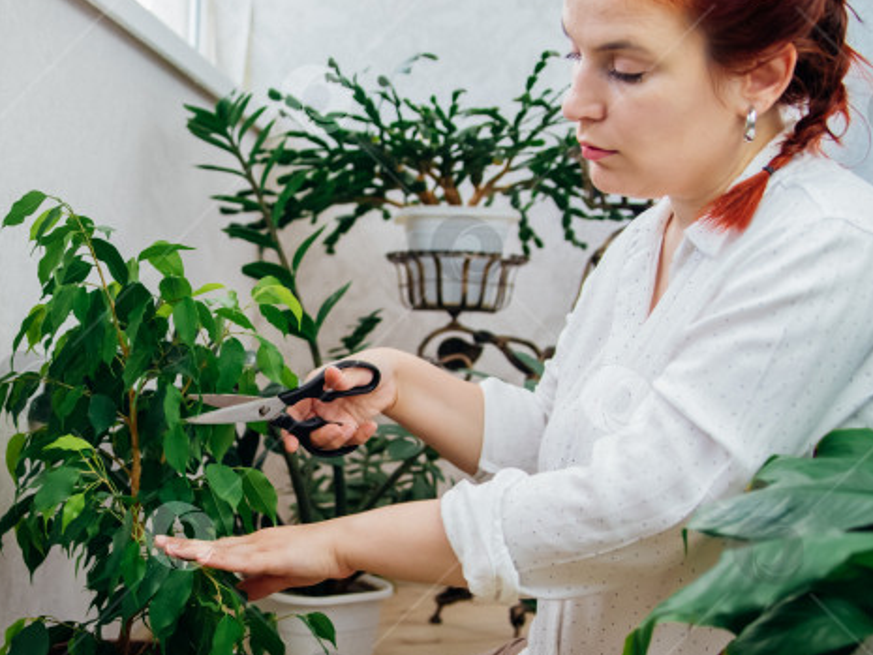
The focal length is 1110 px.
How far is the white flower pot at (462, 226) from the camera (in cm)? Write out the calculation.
Edge pixels: (397, 221), (515, 225)
Actual size ≈ 23.8 cm
Size in the image = √((515 - 397)² + (225 - 221)²) = 118 px
Depth = focal length · actual size / size in the image = 1110 · 23.8 / 118 = 223.9 cm
